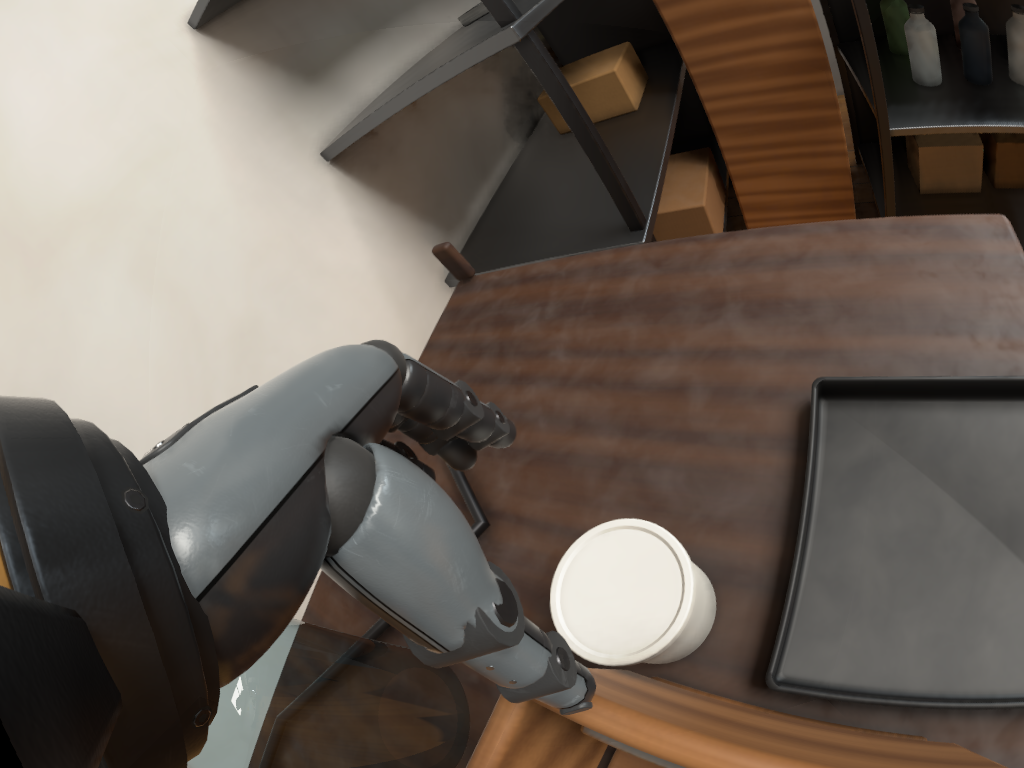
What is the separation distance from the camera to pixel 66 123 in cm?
41.9

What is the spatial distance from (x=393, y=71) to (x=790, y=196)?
1.156m

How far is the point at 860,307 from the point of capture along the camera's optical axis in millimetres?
347

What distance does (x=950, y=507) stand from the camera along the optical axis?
0.717 feet

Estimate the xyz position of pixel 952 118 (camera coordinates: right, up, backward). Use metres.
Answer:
(1.025, 0.618, -0.592)

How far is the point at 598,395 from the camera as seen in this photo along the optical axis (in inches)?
18.83

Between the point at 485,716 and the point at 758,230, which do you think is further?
the point at 758,230

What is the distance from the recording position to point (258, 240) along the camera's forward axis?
0.740m

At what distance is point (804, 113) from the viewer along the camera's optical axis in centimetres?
88.2

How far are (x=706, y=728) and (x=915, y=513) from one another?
0.250m

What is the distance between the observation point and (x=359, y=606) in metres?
0.499

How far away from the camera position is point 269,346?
0.769 m

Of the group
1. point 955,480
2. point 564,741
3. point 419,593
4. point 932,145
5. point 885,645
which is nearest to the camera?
point 419,593

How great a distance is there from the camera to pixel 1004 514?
185mm

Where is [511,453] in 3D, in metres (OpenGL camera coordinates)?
(-0.001, -0.076, -0.502)

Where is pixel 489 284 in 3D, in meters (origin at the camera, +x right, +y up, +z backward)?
(-0.036, 0.158, -0.722)

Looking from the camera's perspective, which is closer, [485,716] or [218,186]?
[485,716]

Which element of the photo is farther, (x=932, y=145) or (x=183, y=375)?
(x=932, y=145)

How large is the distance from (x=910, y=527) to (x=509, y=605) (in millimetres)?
319

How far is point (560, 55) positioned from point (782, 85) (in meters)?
0.992

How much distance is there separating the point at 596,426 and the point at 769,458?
0.176 metres

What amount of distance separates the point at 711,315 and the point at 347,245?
0.740 m

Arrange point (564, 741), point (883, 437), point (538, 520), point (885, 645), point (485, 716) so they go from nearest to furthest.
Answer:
point (564, 741)
point (885, 645)
point (883, 437)
point (485, 716)
point (538, 520)
